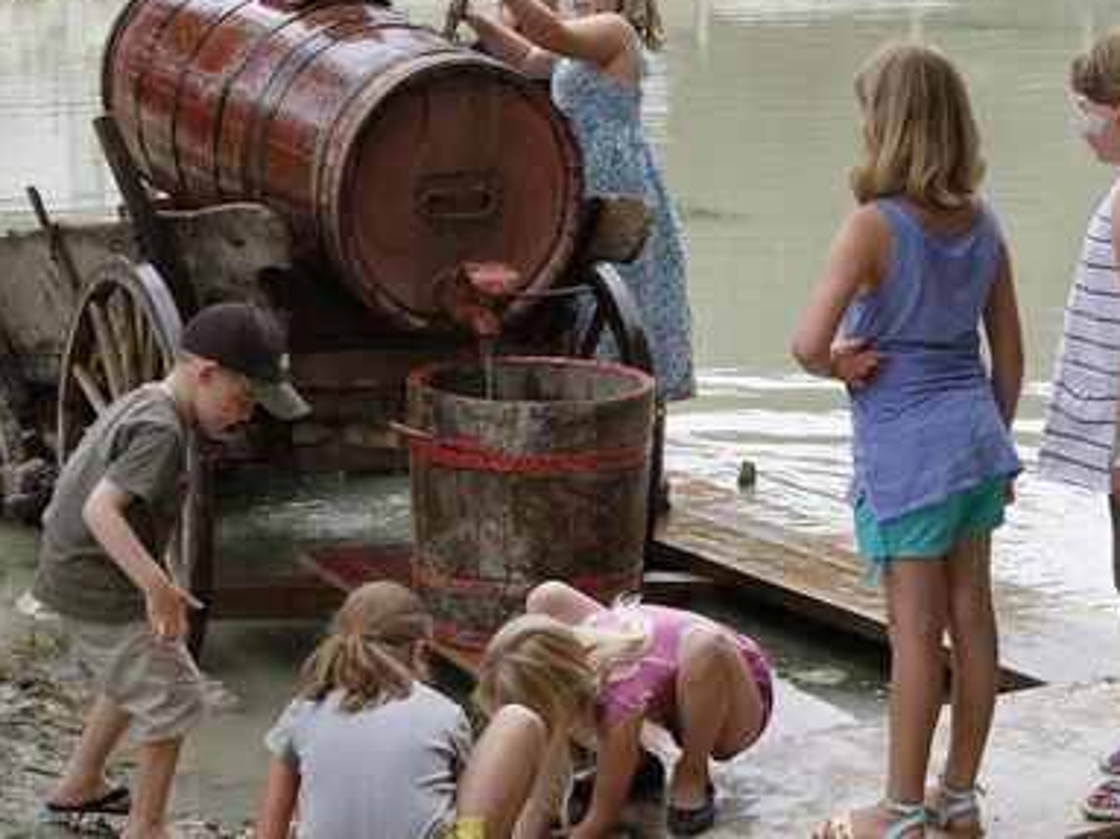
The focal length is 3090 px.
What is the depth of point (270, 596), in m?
7.578
